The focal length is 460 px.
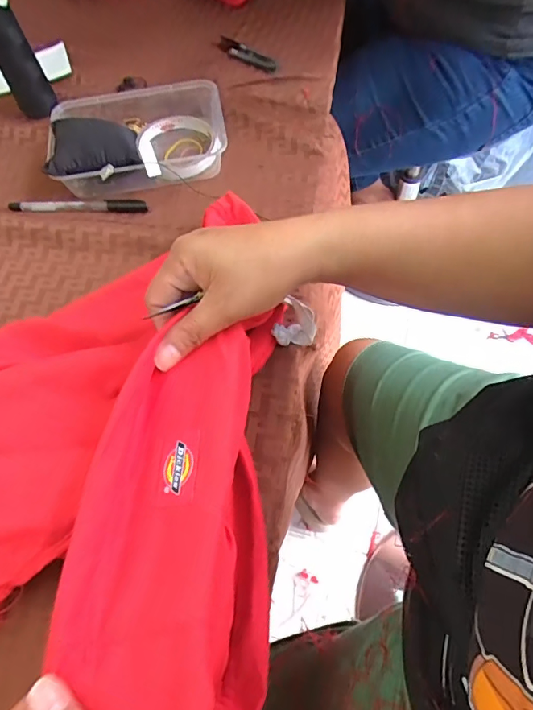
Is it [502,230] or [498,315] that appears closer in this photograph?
[502,230]

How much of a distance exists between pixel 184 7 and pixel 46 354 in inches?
21.98

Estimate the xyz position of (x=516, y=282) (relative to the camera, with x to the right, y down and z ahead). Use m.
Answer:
(0.154, -0.045, 0.284)

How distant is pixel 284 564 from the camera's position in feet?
2.943

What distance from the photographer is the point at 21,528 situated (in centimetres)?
24.8

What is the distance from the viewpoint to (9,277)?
42.4 centimetres

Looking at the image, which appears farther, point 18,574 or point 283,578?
point 283,578

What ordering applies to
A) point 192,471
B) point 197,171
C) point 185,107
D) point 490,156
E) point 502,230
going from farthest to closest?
1. point 490,156
2. point 185,107
3. point 197,171
4. point 502,230
5. point 192,471

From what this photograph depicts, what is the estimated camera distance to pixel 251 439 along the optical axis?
32.3 centimetres

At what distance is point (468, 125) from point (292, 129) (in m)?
0.355

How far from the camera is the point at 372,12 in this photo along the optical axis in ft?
2.419

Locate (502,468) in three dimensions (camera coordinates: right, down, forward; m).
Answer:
(0.143, 0.069, 0.278)

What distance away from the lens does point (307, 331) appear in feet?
1.155

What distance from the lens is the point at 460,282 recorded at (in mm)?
290

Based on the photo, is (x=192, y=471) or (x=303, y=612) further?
(x=303, y=612)

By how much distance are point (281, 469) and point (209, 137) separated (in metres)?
0.361

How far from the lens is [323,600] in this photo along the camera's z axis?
2.881ft

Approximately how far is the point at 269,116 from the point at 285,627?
0.838 m

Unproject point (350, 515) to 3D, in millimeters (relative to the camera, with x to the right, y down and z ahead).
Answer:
(168, 321, 921)

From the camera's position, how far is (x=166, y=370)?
28.0 centimetres

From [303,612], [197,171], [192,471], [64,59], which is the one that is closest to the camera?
[192,471]

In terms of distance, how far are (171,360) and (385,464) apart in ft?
1.009

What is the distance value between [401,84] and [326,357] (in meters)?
0.422
